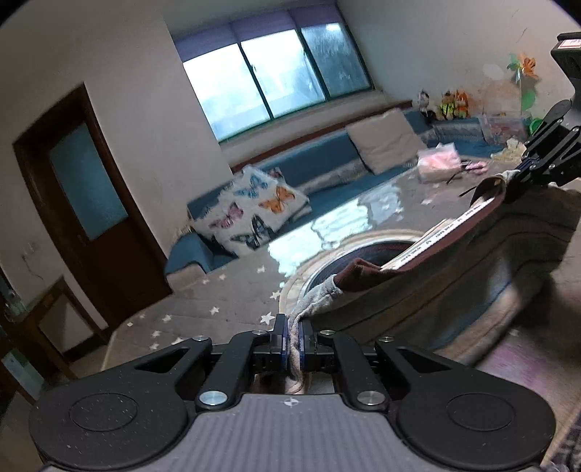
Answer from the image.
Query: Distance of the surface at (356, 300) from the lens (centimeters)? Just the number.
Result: 13.6
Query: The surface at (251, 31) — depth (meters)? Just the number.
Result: 2.117
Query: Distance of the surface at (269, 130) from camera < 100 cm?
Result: No.
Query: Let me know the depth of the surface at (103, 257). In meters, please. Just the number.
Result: 2.014
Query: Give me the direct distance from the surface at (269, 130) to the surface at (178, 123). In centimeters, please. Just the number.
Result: 99.0
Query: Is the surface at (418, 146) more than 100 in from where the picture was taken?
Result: No.
